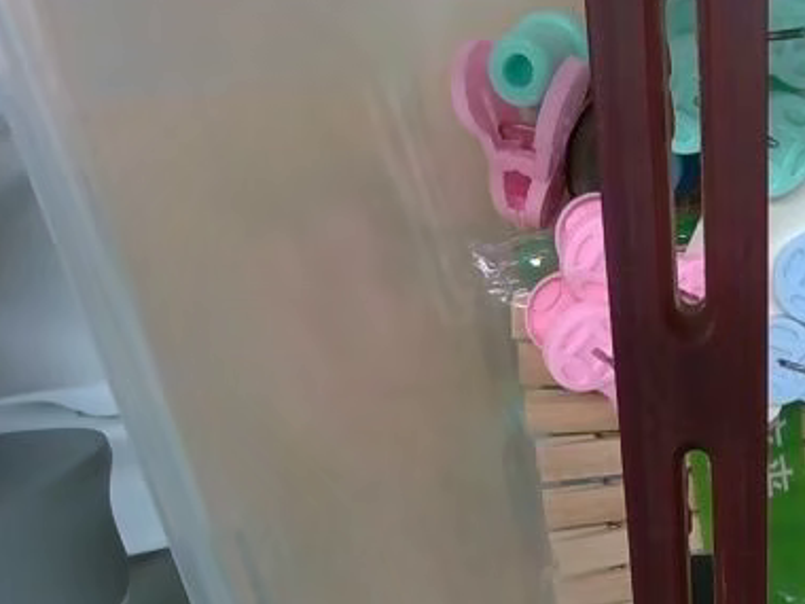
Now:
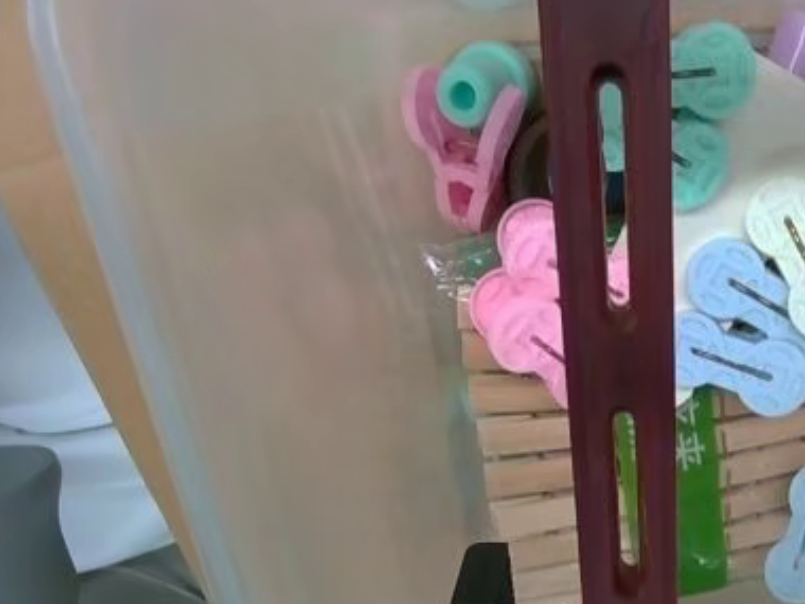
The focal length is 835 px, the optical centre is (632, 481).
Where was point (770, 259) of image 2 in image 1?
out of view
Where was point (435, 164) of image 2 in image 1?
[488, 151]
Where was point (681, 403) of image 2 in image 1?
[768, 420]
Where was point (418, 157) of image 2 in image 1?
[470, 144]
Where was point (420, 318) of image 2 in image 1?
[472, 327]
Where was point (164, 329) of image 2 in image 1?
[141, 343]
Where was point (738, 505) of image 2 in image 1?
out of view
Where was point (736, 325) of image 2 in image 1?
out of view
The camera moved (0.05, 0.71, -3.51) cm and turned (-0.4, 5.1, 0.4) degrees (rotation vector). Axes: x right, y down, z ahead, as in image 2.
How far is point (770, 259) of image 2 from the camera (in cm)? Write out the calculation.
In image 1: out of view, so can't triangulate
Depth by eye ≈ 26.0 cm
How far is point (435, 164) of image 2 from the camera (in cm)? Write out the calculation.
In image 1: (488, 151)
Lens distortion: small
With the camera's turn undone = (488, 151) rotated by (0.4, -5.1, -0.4) degrees = (407, 139)
Shift in x = 407 - 435 = -28 px
Pixels from centre = 407 - 632 = -225 px
Depth = (focal length * move right - pixels from centre * move ahead) / shift = (835 * 0.05 - (-225) * (-3.51)) / (-28) = (41.75 - 789.75) / (-28) = -748 / (-28) = 26.7 cm
